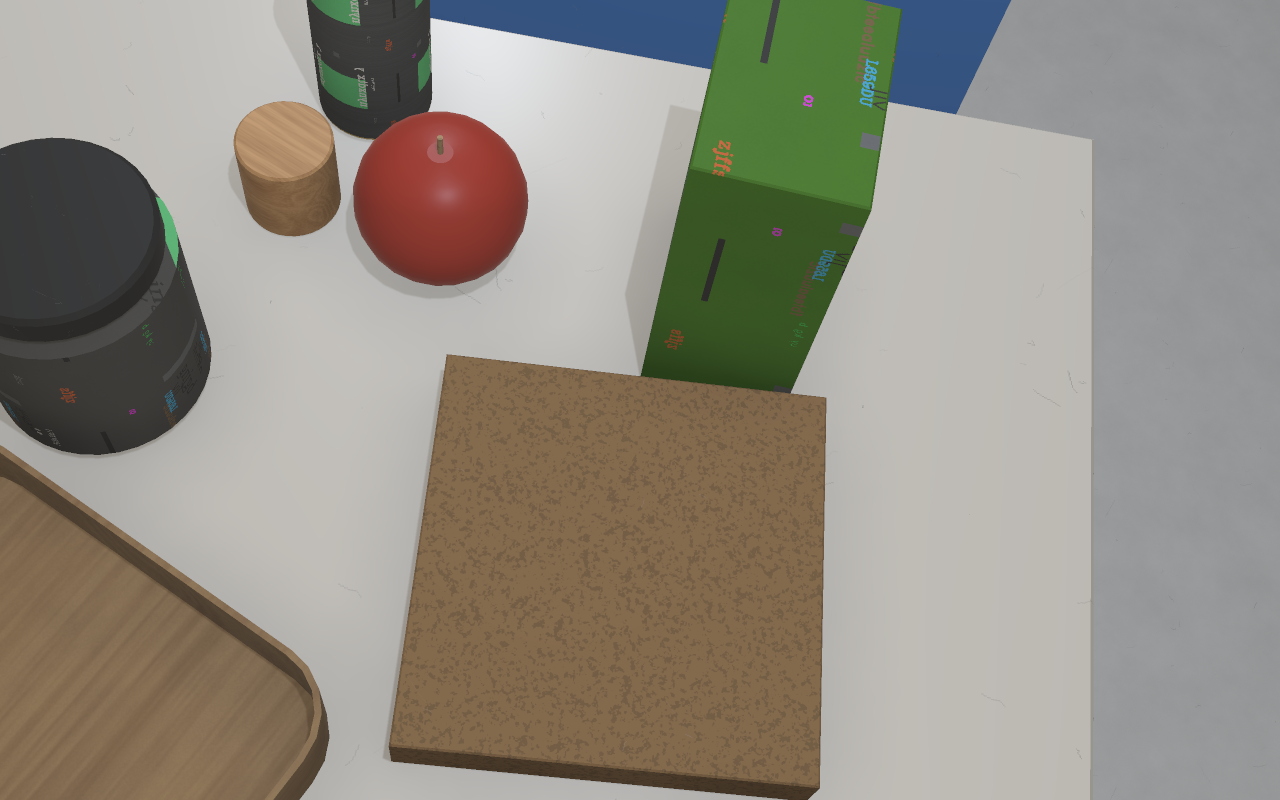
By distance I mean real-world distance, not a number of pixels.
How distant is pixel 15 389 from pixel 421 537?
0.164 metres

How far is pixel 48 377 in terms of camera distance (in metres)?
0.552

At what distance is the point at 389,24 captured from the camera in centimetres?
63.1

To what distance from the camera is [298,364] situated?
25.55 inches

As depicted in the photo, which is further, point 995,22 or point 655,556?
point 995,22

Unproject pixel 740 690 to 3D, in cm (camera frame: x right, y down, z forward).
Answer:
(3.9, 11.3, 57.8)

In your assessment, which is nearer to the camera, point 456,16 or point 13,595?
point 13,595

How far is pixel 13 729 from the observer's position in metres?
0.565

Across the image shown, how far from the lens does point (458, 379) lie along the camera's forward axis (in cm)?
62.4

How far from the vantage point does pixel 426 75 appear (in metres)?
0.685

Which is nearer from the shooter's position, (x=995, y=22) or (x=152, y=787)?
(x=152, y=787)

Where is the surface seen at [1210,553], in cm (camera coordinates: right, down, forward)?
(58.2, 15.7, 152.1)

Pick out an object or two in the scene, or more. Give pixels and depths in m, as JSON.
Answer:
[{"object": "jar", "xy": [93, 301], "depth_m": 0.529}, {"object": "cylinder", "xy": [288, 168], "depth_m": 0.639}]

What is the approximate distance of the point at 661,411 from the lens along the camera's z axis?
2.060ft

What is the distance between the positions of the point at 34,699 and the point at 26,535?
68mm

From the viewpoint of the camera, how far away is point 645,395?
2.069ft

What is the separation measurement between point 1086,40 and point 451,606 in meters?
1.470

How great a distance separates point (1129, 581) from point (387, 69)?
1085 mm
